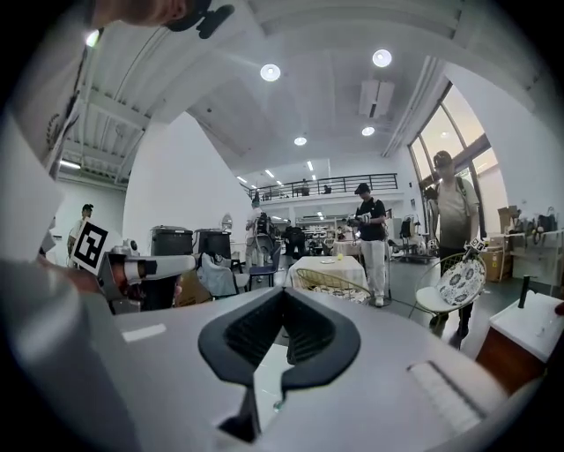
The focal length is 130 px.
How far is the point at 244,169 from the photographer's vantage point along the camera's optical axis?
25.332ft

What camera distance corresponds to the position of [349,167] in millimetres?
5942

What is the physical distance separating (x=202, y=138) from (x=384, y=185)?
705.6 cm

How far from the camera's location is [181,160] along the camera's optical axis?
204.3 centimetres

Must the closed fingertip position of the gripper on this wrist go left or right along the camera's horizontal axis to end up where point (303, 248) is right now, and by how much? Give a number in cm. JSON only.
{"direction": "right", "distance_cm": 49.5}

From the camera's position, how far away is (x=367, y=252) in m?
1.667

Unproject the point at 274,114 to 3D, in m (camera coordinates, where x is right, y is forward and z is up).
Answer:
(-0.427, 4.557, 4.496)

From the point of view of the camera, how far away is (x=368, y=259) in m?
1.635

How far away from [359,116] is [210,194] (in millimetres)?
6114

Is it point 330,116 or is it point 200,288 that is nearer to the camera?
point 200,288

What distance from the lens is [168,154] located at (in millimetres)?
1727

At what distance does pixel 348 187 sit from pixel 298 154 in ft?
10.445

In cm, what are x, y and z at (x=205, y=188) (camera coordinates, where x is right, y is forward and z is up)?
(-185.3, 278.7, 81.8)

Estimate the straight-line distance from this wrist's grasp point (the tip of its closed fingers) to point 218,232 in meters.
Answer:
2.537

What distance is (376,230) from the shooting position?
1.557 meters

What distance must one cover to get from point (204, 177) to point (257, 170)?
201.80 inches

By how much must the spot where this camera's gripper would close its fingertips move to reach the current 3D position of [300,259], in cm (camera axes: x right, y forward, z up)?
(18.6, 141.5, -37.7)

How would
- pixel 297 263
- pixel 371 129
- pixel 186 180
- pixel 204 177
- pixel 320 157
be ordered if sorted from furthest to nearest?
pixel 320 157
pixel 371 129
pixel 204 177
pixel 186 180
pixel 297 263

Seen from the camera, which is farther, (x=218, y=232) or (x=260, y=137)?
(x=260, y=137)

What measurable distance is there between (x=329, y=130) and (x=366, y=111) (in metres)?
1.875

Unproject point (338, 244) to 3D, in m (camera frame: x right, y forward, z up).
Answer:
(1.065, 2.492, -0.408)

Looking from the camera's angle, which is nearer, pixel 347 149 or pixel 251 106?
pixel 251 106

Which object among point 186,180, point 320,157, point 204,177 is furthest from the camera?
point 320,157

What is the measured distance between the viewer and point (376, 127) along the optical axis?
14.019ft

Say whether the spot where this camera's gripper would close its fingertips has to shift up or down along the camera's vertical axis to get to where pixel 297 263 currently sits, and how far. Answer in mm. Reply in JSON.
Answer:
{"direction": "down", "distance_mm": 360}

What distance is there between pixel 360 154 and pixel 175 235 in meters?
7.688

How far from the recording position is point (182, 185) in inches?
83.44
